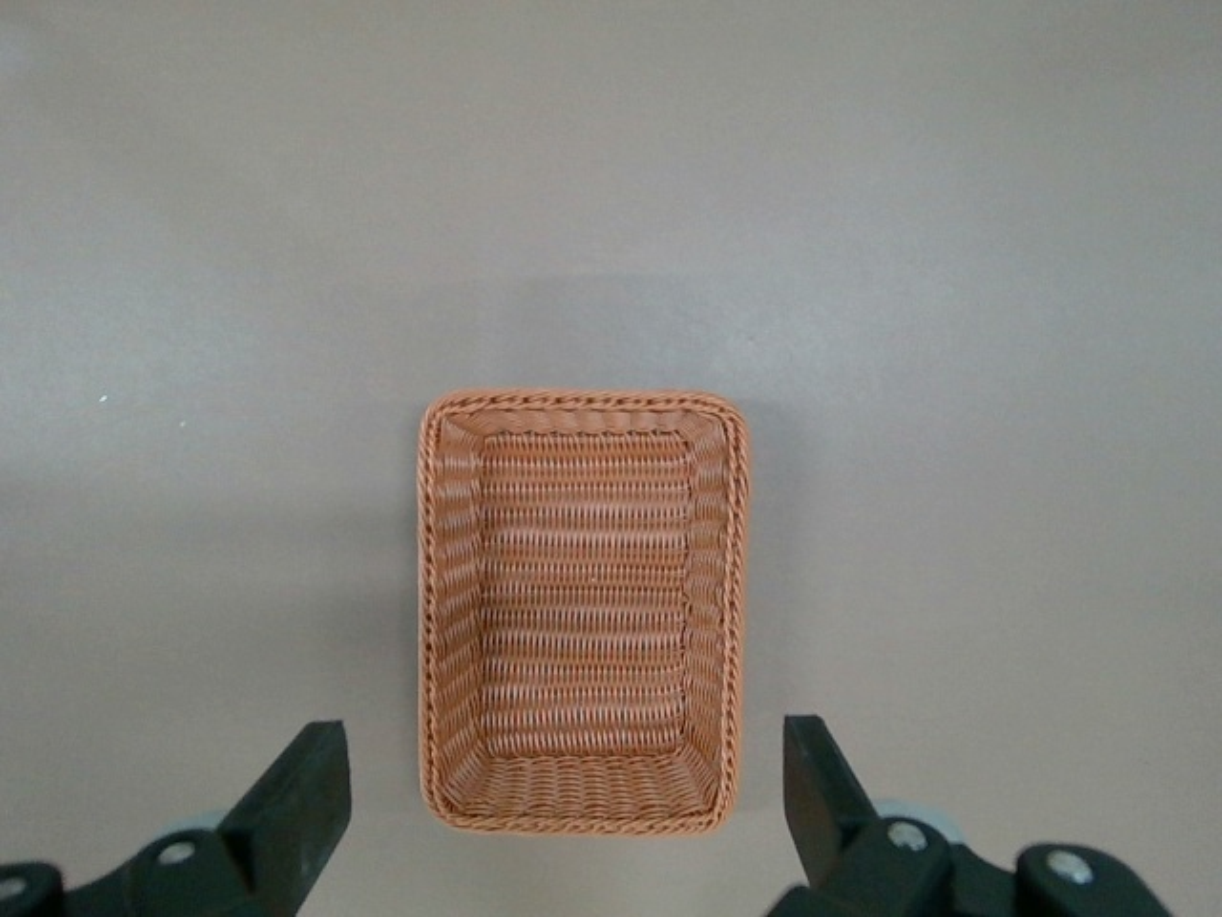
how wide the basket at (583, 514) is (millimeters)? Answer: ~240 millimeters
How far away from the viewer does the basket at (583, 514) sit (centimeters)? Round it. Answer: ~60 centimeters
